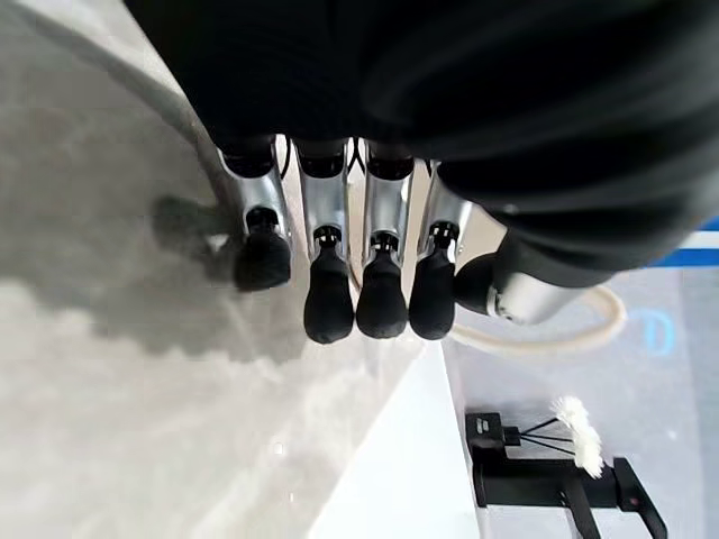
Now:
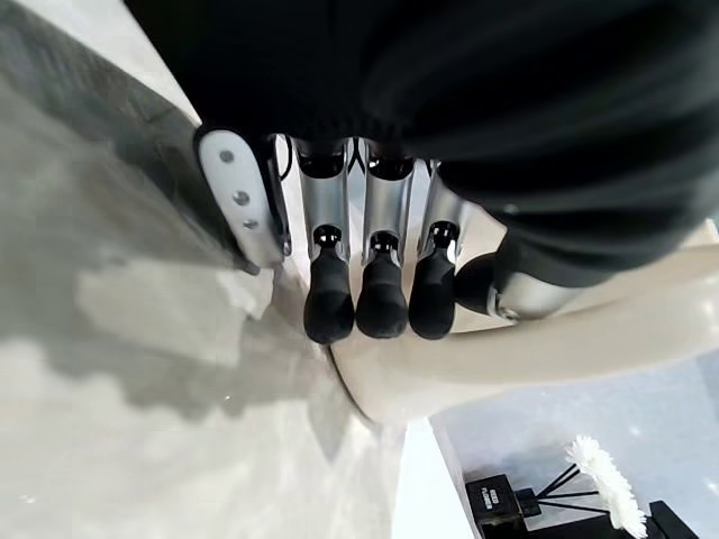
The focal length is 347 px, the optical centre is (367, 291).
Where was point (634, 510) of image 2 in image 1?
[596, 456]
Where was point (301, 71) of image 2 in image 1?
on the gripper
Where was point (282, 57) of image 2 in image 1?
on the gripper
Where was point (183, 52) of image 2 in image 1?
on the gripper
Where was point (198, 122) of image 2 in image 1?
hidden
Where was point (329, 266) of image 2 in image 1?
on the gripper
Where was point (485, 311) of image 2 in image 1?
on the gripper
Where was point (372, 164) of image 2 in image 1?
on the gripper
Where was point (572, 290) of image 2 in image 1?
on the gripper
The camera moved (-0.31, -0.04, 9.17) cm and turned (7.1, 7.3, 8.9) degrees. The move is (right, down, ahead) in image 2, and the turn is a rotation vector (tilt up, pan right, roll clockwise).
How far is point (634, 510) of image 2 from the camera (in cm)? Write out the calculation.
Same point in image 1: (596, 456)
Lens distortion: small
With the camera's turn undone = (596, 456) rotated by (-7.1, -7.3, -8.9) degrees = (573, 462)
Parallax in x = 573 − 634 = -61 px
Pixels from centre = 573 − 367 = 206 px
Depth = (focal length × move right − pixels from centre × move ahead) ÷ parallax = (347 × (-0.31) − 206 × 9.17) ÷ (-61) = (-107.57 − 1889.02) ÷ (-61) = -1996.59 ÷ (-61) = 32.7 cm
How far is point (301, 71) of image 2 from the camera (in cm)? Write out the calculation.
Same point in image 1: it moves with the camera, so can't triangulate
Depth ≈ 6.2 cm
